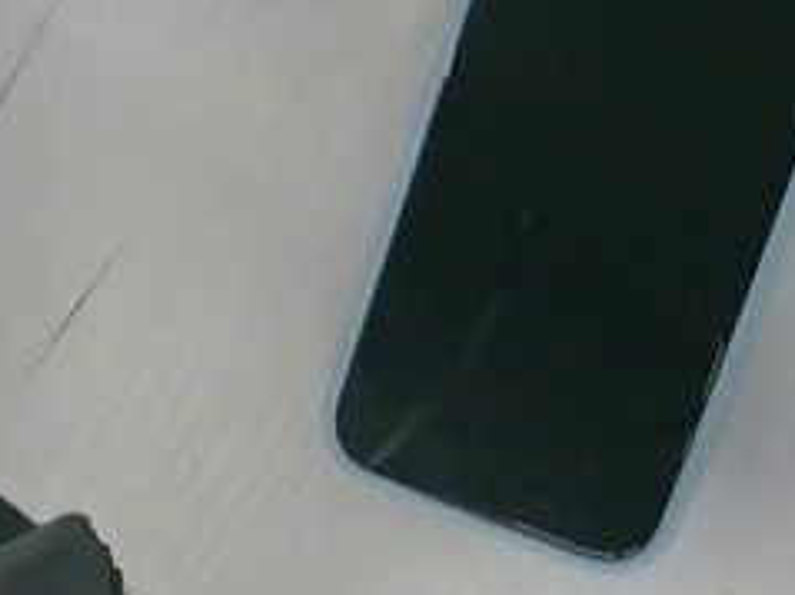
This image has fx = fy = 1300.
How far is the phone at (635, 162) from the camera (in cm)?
25.4
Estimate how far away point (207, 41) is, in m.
0.27
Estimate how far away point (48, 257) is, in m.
0.28
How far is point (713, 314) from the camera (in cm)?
25.3
